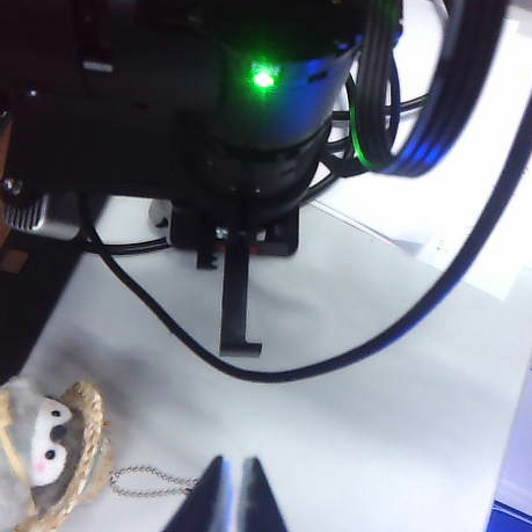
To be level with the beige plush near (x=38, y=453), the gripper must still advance 93 millimeters.
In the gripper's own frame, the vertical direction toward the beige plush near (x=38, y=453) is down.
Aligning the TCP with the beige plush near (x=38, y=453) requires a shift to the left.
